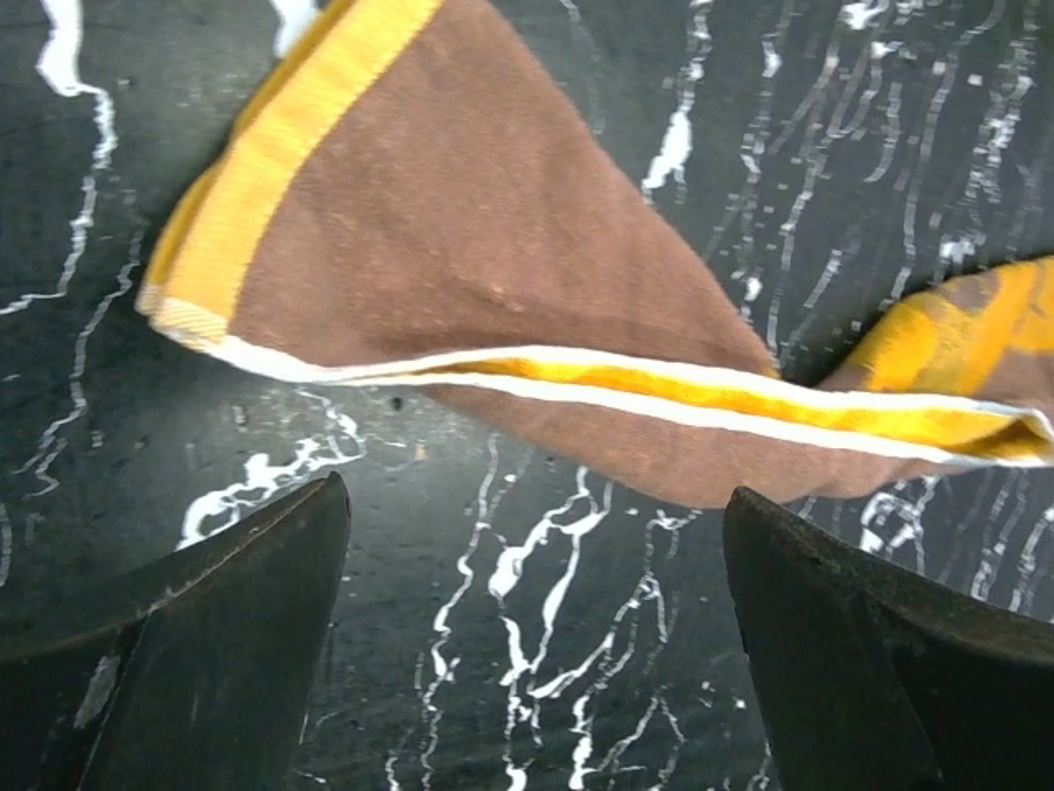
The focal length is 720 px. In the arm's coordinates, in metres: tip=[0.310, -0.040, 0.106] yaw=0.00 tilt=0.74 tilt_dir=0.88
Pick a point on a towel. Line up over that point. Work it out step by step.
Towel: at (415, 243)
Going straight down, the gripper lands at: (390, 382)
Error right in the picture ≈ 0.007 m
Error up in the picture ≈ 0.043 m
Picture right, in the arm's axes = (cos(yaw), sin(yaw)) = (cos(0.00), sin(0.00)) = (1.000, 0.000)
Picture up, in the arm's axes = (-sin(yaw), cos(yaw)) = (0.000, 1.000)
Move = error right · picture right + error up · picture up = 0.007 · (1.000, 0.000) + 0.043 · (0.000, 1.000) = (0.007, 0.043) m
Goal = tip + move = (0.310, -0.040) + (0.007, 0.043) = (0.317, 0.003) m
Distance to move = √(0.007² + 0.043²) = 0.044 m
Lined up already (within 0.02 m)? 0.044 ≥ 0.02, so no
